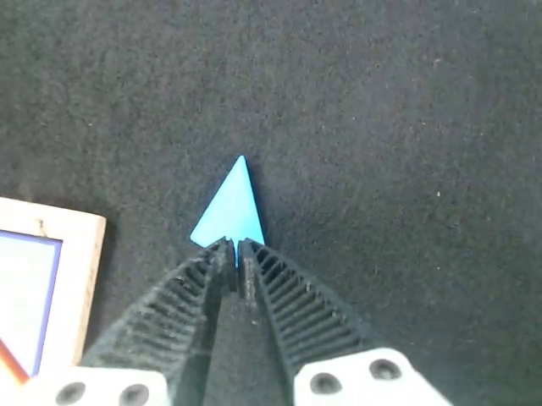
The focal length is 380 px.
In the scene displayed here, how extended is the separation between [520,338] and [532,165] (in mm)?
69

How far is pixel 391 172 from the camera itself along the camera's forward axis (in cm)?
14.9

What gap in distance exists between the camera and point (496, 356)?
0.499 ft

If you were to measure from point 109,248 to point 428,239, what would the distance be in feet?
0.396

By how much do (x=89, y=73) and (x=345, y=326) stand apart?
0.123 m

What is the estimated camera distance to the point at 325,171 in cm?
14.7

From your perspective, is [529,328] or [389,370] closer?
[389,370]

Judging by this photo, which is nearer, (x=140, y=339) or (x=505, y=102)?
(x=140, y=339)

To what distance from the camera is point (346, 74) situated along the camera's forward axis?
0.482 feet

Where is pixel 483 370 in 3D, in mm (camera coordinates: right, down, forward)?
(86, 69, 152)

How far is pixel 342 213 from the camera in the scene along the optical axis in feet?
0.484

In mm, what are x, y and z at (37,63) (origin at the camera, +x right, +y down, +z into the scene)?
(-83, -49, 139)

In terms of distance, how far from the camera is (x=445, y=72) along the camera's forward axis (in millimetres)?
150

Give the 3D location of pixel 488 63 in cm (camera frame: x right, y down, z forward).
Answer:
(8.7, -5.2, 15.1)

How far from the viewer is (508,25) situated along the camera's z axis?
152 mm

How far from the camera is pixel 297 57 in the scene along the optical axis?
0.146 m

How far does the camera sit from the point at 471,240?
151 mm

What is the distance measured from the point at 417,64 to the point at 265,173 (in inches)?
2.85

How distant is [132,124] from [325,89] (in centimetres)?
7.3

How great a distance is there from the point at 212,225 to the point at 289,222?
29 millimetres

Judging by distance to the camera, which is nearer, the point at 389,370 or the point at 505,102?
the point at 389,370
